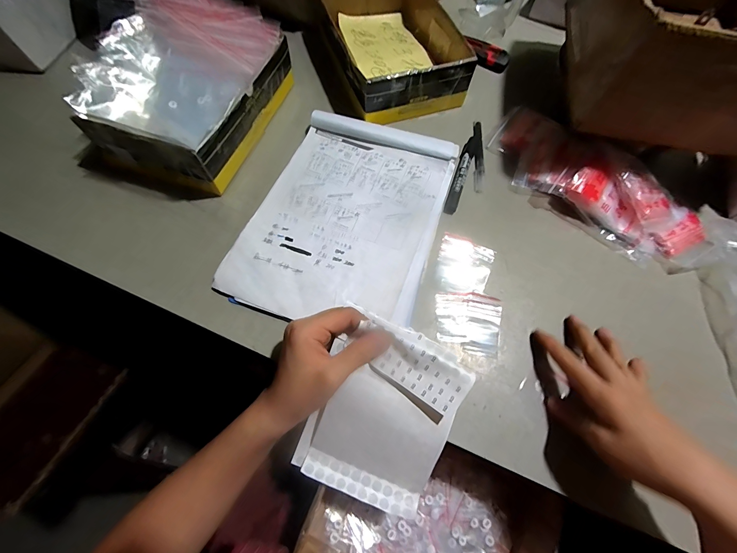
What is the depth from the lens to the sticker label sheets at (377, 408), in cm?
32.0
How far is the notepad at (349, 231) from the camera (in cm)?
41.0
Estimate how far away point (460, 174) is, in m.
0.444
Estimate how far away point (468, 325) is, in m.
0.364
